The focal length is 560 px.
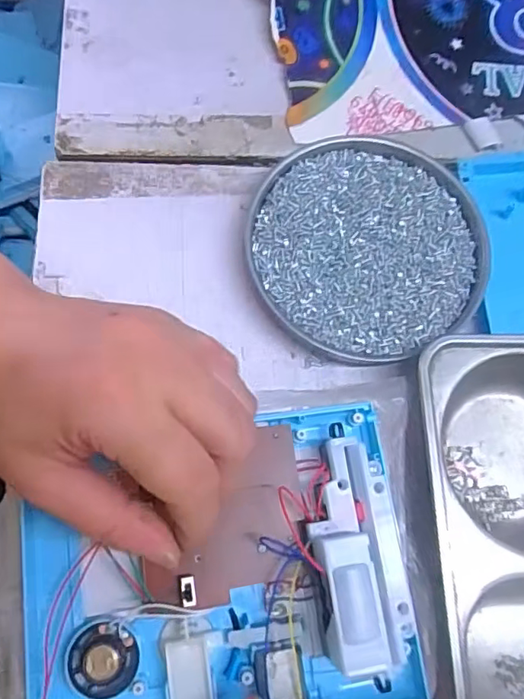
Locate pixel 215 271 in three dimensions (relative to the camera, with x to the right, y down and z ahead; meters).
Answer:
(-0.027, -0.046, 0.330)

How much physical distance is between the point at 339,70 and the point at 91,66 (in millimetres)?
161

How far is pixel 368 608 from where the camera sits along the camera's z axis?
21.9 cm

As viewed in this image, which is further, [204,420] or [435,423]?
[435,423]

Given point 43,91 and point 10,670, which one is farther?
point 43,91

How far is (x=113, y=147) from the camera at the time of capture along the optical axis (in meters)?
0.344

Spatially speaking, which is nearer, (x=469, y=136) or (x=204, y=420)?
(x=204, y=420)

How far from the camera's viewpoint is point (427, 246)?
12.91 inches

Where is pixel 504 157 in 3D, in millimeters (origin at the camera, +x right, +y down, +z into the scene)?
(153, -121, 351)

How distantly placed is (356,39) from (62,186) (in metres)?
0.210

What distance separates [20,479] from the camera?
0.635 feet

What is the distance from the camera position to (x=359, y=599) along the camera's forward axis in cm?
21.8

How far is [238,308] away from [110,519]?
0.158m

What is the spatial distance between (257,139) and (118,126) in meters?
0.087

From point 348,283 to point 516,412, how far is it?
0.390 ft

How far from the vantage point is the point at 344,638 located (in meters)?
0.215

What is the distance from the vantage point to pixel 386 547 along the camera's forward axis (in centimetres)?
24.1

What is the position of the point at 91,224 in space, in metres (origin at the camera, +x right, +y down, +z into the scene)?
(-0.103, -0.075, 0.335)

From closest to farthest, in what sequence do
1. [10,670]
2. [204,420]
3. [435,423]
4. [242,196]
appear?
[204,420] < [10,670] < [435,423] < [242,196]

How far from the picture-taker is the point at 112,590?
0.247 m

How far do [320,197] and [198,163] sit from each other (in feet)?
0.265

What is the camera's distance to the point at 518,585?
272 mm

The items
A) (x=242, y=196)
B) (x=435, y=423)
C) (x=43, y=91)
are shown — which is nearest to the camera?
(x=435, y=423)
